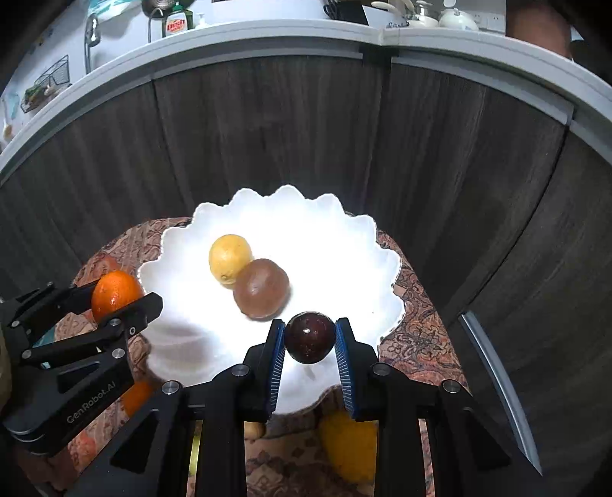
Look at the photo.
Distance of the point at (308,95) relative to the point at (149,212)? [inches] 16.8 inches.
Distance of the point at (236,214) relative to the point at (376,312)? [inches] 8.8 inches.
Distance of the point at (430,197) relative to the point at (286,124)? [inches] 12.0 inches.
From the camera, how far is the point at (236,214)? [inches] 12.4 inches.
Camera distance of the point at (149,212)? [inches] 17.5 inches.
